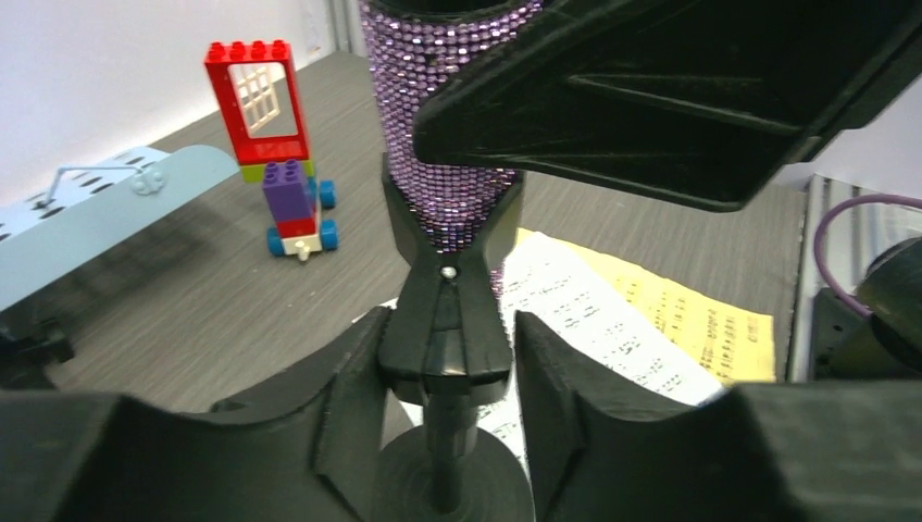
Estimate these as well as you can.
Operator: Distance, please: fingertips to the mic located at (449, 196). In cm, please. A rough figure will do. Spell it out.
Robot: four centimetres
